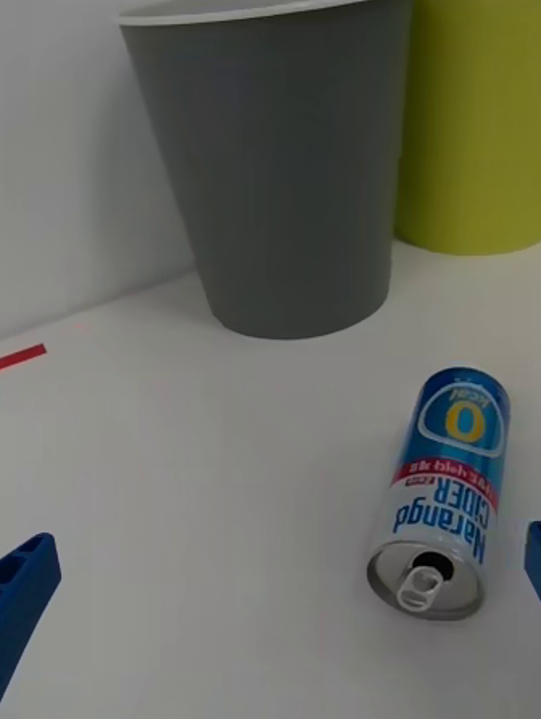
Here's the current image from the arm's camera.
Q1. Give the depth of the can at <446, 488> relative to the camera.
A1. I'd estimate 278 mm.

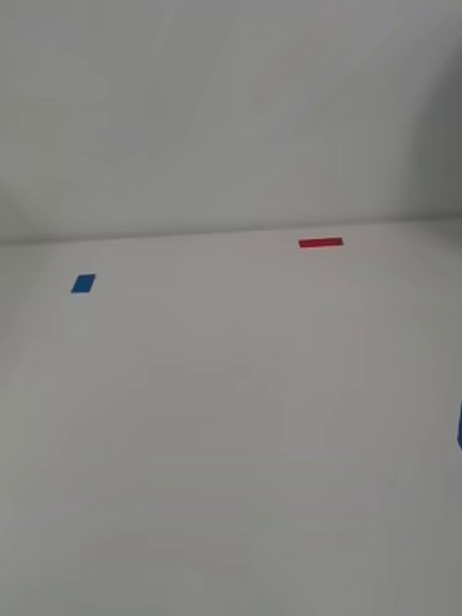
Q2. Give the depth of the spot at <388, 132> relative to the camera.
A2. I'd estimate 668 mm.

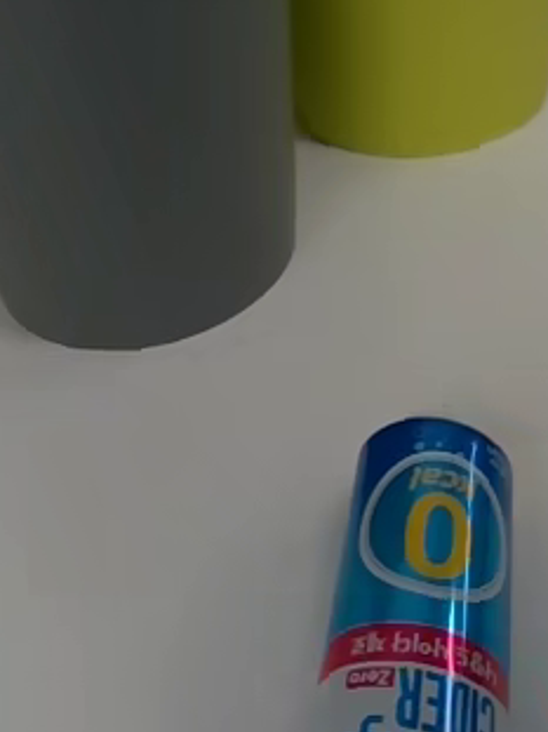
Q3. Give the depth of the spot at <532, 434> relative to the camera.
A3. I'd estimate 359 mm.

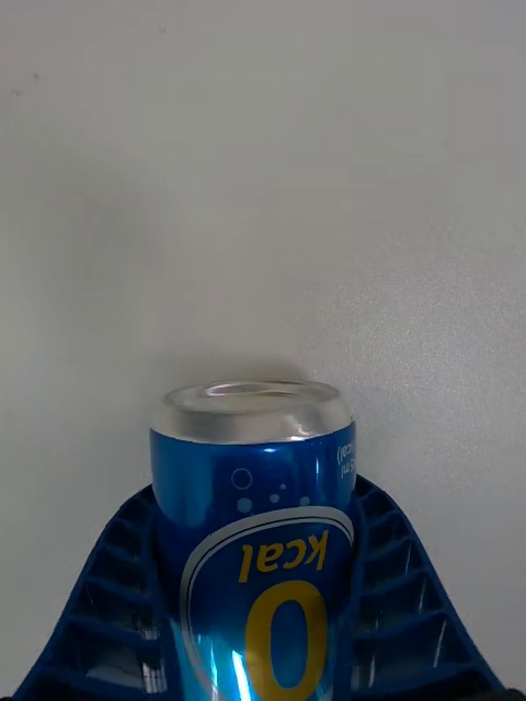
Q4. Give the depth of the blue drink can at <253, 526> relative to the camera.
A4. I'd estimate 93 mm.

